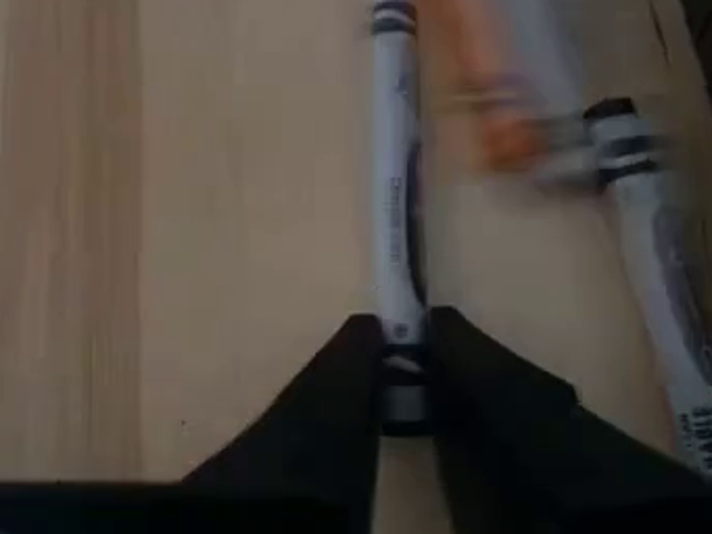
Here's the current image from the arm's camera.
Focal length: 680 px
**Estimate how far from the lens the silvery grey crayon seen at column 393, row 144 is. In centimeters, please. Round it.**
11 centimeters.

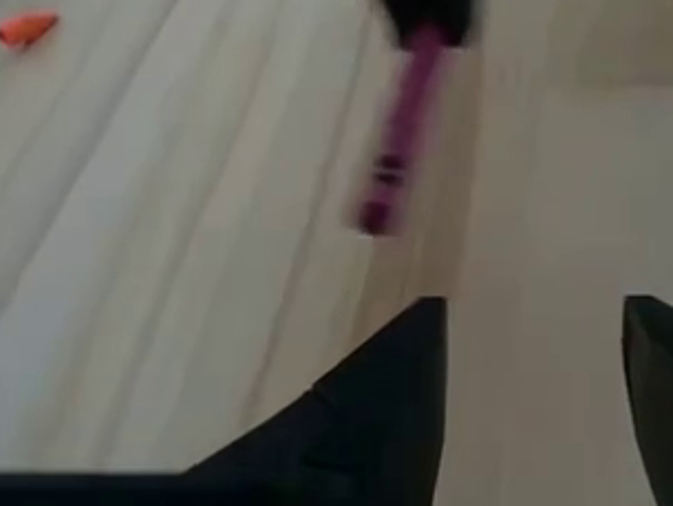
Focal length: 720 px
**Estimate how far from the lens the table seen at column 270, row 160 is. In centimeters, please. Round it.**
25 centimeters.

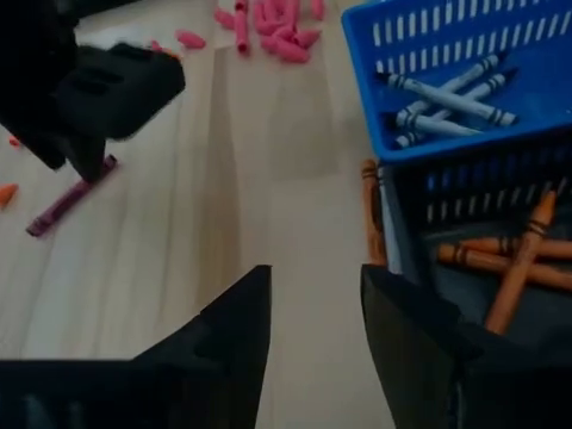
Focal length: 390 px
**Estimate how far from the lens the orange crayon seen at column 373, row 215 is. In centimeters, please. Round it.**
21 centimeters.

